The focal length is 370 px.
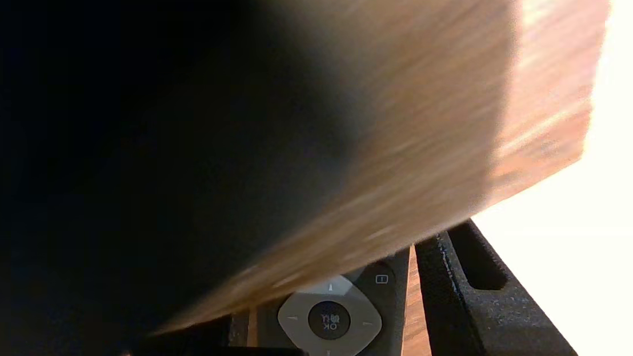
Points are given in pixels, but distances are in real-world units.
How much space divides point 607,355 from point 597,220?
0.065 meters

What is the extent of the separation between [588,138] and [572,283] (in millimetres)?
60

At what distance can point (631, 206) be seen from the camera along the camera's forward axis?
5.93 inches

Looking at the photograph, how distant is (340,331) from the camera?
0.093m

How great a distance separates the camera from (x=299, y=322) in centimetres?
9.3

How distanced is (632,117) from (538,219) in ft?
0.162

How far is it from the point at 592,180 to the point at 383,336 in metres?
0.111

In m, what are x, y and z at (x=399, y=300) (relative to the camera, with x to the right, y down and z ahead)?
(0.021, 0.031, 0.095)

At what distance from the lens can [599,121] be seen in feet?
0.462

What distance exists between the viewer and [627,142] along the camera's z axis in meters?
0.144

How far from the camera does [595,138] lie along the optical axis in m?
0.142

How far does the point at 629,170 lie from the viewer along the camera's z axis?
14.7 cm

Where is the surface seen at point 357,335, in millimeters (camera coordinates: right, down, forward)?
(10, 40, 93)

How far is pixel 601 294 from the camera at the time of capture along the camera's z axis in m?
0.158

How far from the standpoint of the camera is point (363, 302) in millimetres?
94

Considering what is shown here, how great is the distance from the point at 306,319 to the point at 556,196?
0.113 metres

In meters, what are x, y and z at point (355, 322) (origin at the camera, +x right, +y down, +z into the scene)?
(0.010, 0.036, 0.093)
